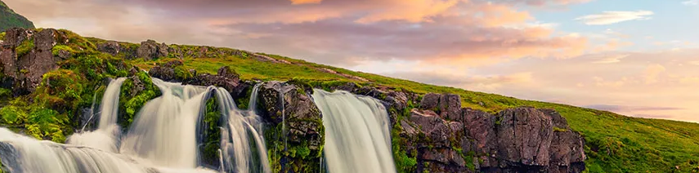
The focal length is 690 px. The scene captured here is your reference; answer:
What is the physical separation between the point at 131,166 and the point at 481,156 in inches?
1330

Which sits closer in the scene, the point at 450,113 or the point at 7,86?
the point at 7,86

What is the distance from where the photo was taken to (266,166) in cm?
4870

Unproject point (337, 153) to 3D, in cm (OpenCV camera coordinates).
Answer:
(-64, 517, 5496)

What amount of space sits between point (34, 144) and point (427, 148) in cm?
3291

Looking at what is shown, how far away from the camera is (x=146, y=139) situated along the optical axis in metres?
46.7

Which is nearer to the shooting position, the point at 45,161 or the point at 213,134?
the point at 45,161

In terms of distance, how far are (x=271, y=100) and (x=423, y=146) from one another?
51.1 feet

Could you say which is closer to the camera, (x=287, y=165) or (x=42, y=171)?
(x=42, y=171)

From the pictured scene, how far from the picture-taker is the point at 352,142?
56.5 meters

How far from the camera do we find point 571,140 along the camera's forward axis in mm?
74965

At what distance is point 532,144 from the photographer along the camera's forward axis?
65.4 meters

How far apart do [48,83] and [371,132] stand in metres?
23.5

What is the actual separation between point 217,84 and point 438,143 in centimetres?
1965

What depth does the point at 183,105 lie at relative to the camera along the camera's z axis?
48968 mm

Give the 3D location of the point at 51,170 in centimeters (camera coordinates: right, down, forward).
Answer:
(-1320, 383, 3482)

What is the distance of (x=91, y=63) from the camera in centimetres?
4985

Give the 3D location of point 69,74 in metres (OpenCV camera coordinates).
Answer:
(-17.06, -0.75, 47.76)

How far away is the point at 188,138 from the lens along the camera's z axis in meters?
47.4

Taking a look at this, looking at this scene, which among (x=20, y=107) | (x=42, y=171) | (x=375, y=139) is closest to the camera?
(x=42, y=171)

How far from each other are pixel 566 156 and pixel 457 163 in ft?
54.5

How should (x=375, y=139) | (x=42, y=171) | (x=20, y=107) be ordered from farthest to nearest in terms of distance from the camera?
(x=375, y=139), (x=20, y=107), (x=42, y=171)

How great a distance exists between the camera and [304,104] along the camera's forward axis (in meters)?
51.3
